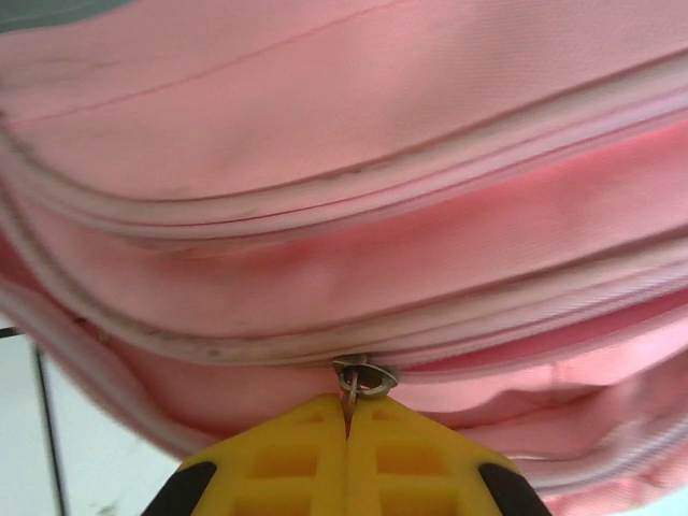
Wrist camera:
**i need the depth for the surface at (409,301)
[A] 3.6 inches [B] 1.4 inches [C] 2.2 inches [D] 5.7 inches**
[A]

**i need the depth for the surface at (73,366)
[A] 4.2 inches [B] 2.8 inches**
[A]

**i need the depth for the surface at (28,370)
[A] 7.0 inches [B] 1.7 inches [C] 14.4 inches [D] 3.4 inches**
[A]

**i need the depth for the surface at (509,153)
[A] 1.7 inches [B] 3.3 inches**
[B]

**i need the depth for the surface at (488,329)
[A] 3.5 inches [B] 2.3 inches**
[A]

